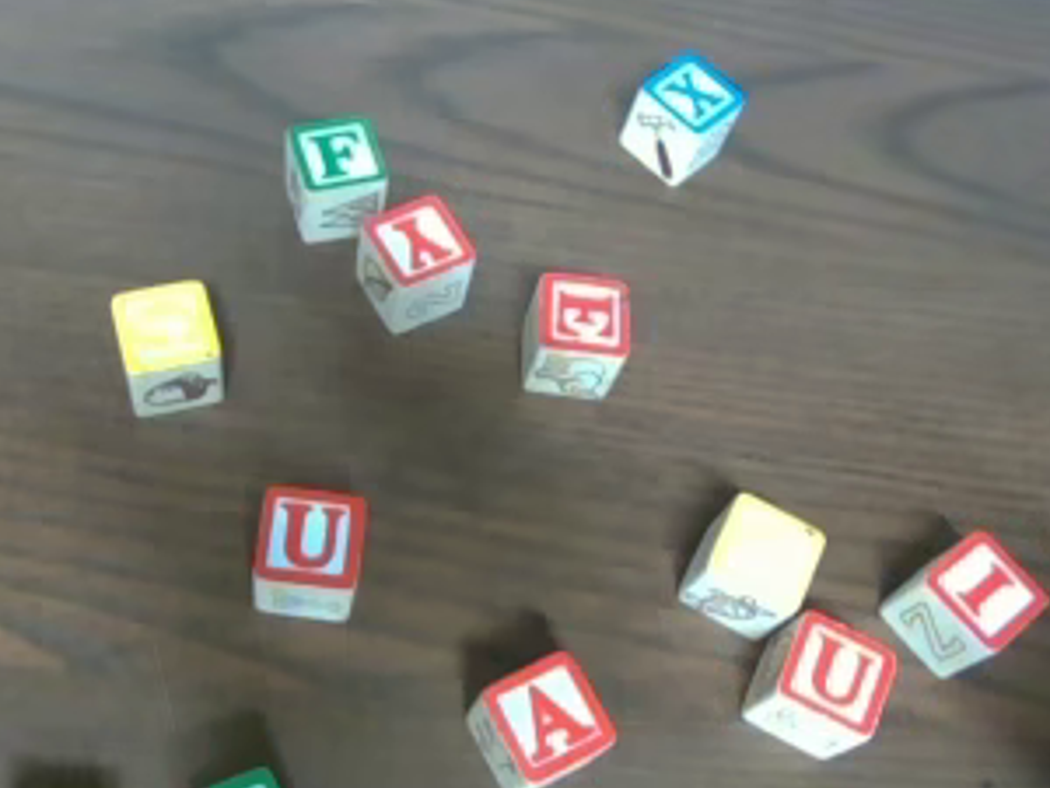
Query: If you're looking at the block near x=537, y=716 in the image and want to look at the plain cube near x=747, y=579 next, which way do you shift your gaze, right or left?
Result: right
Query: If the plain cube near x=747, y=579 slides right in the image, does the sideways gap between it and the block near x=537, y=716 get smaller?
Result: no
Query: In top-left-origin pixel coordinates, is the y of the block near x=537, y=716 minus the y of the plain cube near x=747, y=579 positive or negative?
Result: positive
